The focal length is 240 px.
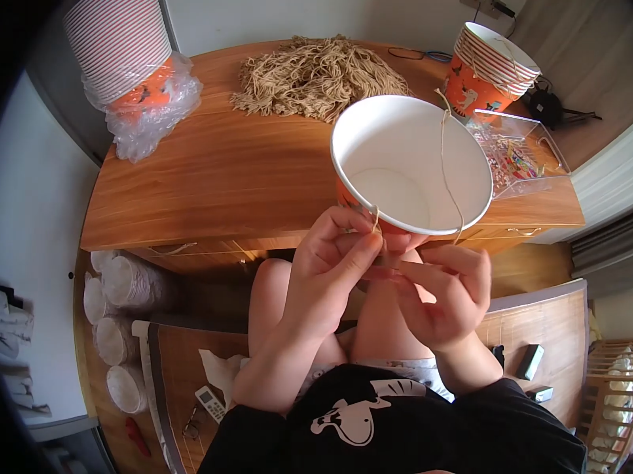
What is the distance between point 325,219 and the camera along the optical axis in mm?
204

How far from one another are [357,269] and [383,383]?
0.313m

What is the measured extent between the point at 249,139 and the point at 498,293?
152.1 centimetres

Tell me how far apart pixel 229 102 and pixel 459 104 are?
17.62 inches

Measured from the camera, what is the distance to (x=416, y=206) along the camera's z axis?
32.7 centimetres

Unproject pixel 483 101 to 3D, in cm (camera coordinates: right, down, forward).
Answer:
(29.5, -25.9, 31.7)

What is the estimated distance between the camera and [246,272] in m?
0.605

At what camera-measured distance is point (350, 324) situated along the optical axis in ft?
1.839

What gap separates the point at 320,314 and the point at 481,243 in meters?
0.615

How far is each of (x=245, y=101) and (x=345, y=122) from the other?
0.287 m

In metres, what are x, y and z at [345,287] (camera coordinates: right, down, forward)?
(0.023, 0.039, 0.187)

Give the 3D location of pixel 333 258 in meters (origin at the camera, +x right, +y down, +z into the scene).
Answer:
(0.014, 0.018, 0.204)

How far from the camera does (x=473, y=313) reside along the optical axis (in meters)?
0.151

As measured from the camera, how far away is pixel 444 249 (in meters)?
0.161

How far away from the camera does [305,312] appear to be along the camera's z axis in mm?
192

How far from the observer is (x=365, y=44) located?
466mm

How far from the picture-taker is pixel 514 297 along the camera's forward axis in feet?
2.072

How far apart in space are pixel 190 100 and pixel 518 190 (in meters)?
0.670
